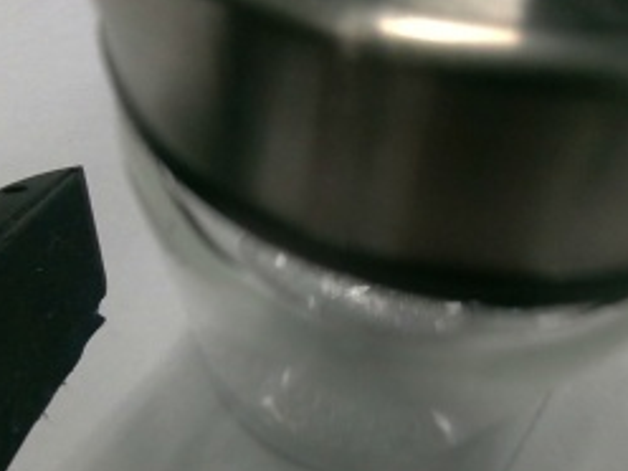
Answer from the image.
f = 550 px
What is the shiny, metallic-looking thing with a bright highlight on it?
A metal lid
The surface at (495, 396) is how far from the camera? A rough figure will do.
around 0.11 metres
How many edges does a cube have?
Twelve
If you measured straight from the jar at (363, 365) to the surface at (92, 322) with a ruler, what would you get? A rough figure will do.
around 0.05 metres
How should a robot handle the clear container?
Grip it gently and keep it upright
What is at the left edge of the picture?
A black gripper finger
